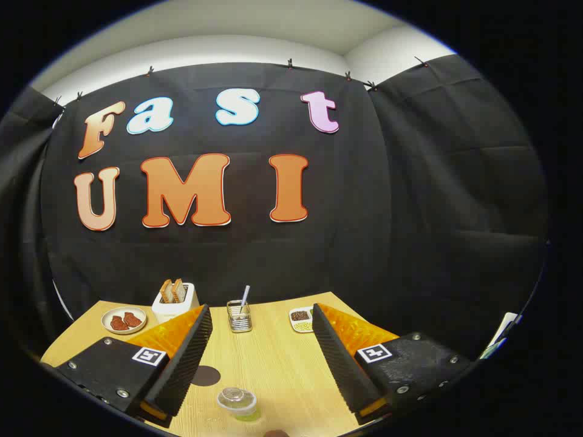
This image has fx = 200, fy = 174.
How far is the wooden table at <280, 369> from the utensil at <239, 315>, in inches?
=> roughly 10.1 inches
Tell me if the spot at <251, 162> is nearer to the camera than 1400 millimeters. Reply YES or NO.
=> YES
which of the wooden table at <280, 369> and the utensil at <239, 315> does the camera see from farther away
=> The more distant is the utensil.
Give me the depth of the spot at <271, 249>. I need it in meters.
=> The spot at <271, 249> sits about 0.739 meters away.
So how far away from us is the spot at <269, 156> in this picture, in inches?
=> Somewhere near 28.6 inches.
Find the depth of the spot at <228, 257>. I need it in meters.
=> The spot at <228, 257> sits about 0.700 meters away.
